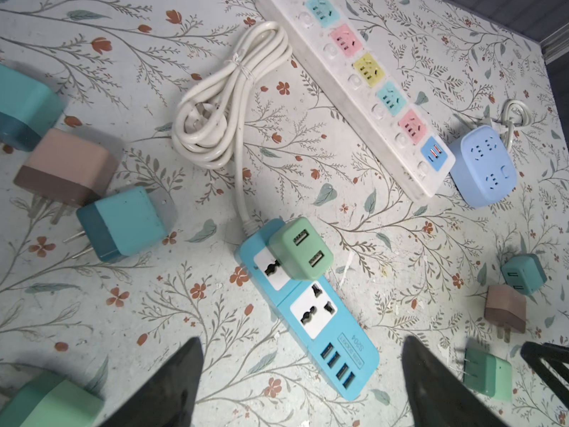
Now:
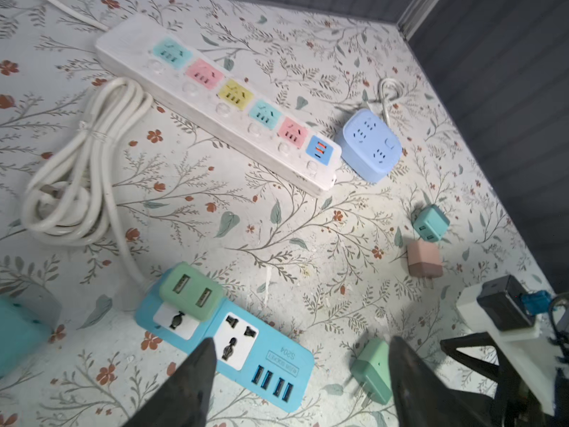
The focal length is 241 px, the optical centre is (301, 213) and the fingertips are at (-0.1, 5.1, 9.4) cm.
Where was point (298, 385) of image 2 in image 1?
[359, 377]
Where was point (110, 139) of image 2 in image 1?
[253, 78]
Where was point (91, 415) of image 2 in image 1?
[179, 320]
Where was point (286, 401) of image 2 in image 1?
[345, 387]
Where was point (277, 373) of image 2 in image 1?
[343, 357]
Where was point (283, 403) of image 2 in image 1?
[343, 388]
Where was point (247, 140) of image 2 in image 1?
[368, 120]
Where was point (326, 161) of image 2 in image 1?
[437, 167]
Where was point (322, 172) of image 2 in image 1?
[431, 177]
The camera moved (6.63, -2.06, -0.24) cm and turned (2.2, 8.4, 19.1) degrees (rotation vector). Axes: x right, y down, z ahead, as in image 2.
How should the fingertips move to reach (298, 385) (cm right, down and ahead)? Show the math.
Same point in image 1: (359, 377)
Lens distortion: small
Without the rotation = (359, 377) rotated by (-2.2, -8.4, -19.1) degrees = (375, 362)
Disparity in x = 375 - 298 = 77 px
Pixels from centre = 375 - 301 = 74 px
Depth = (focal length · move right - pixels from centre · move ahead) / disparity = (241 · 6.63 - 74 · (-0.24)) / 77 = (1597.83 - (-17.76)) / 77 = 1615.59 / 77 = 21.0 cm
Right of the camera ≈ -0.3 cm
Down from the camera ≈ 14.0 cm
From the fingertips = (right, down, depth) - fingertips = (-0.3, 14.0, 21.0) - (-0.1, 5.1, 9.4) = (-0.2, 8.9, 11.6) cm
Between the fingers? no
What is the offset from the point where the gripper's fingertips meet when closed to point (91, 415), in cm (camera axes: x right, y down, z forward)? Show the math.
Same point in image 1: (179, 320)
Lens distortion: small
Without the rotation = (179, 320) rotated by (-2.2, -8.4, -19.1) degrees = (178, 384)
Disparity in x = 178 - 91 = 87 px
Pixels from centre = 178 - 301 = -123 px
Depth = (focal length · move right - pixels from centre · move ahead) / disparity = (241 · 6.63 - (-123) · (-0.24)) / 87 = (1597.83 - 29.52) / 87 = 1568.31 / 87 = 18.0 cm
Right of the camera ≈ -15.8 cm
Down from the camera ≈ 14.2 cm
From the fingertips = (right, down, depth) - fingertips = (-15.8, 14.2, 18.0) - (-0.1, 5.1, 9.4) = (-15.7, 9.1, 8.6) cm
Between the fingers? no
